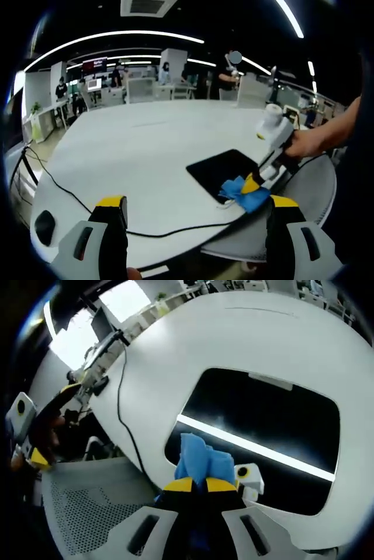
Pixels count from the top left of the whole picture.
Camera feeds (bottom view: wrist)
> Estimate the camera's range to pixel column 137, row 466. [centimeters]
17.2 cm
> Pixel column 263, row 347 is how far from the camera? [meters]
0.171 m
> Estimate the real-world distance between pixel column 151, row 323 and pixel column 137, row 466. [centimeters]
497.5 cm
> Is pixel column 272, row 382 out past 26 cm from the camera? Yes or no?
no
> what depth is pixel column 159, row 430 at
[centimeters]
18.2 cm
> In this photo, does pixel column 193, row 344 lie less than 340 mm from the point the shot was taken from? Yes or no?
yes
